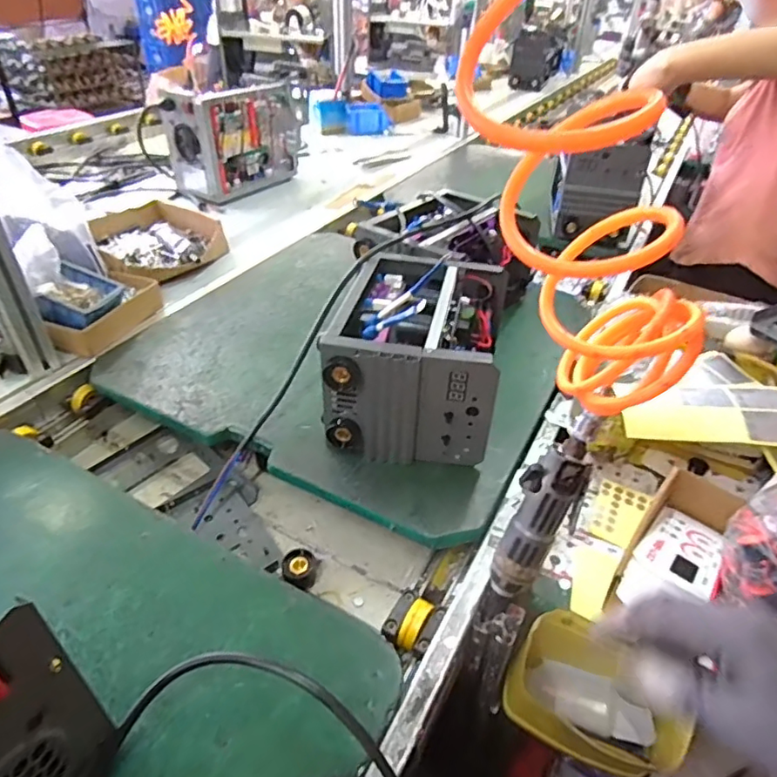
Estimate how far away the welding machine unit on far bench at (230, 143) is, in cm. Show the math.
Edges: (167, 143), (300, 143)
Actual size ≈ 31.2 cm
Apparent size = 300 − 167 = 133 px
Focal length ≈ 550 px
Distance from the camera = focal length × actual size / apparent size = 550 × 31.2 / 133 = 129.0 cm
